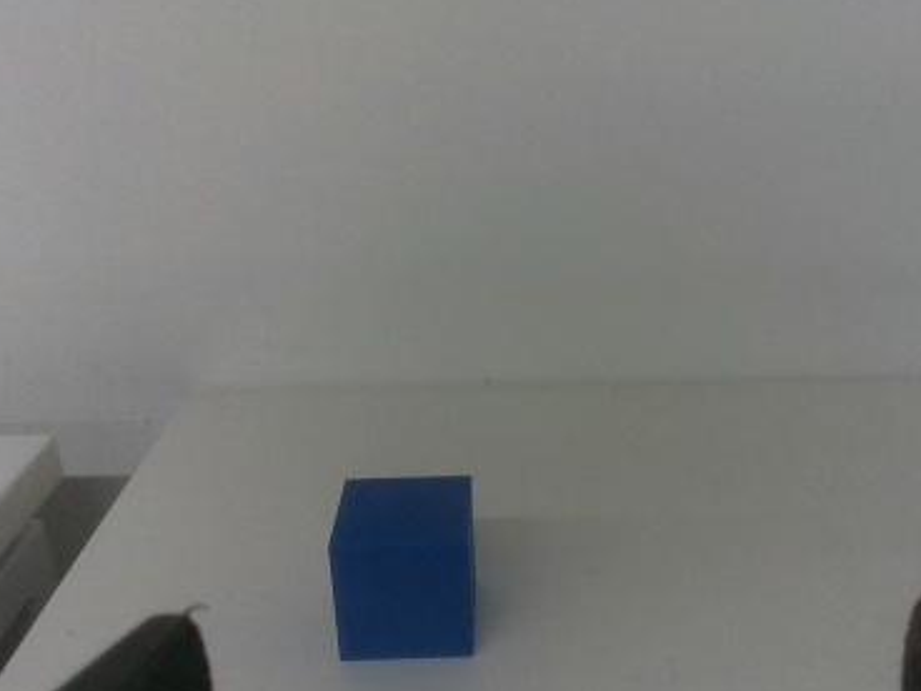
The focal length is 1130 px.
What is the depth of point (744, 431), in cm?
58.8
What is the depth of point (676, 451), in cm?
57.1
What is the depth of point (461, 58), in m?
0.572
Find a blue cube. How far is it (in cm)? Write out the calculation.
Position in the image: (401, 549)
Edges: (399, 480), (404, 658)
Size in pixels = sqrt((404 - 399)**2 + (658 - 480)**2) = 178 px
Actual size ~ 6.8 cm
Distance = focal length * actual size / size in pixels = 1130 * 6.8 / 178 = 43.2 cm
